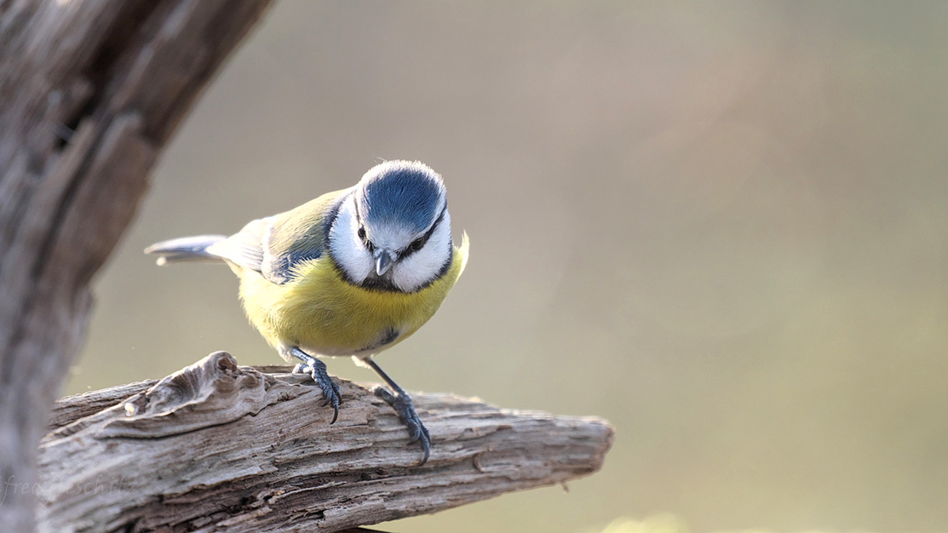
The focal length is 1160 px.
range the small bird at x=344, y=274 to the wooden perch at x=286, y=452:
4.3 cm.
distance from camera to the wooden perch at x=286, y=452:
22.8 cm.
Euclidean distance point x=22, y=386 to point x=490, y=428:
12.4 cm.
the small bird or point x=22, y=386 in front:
Point x=22, y=386.
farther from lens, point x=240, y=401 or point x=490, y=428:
Point x=490, y=428.
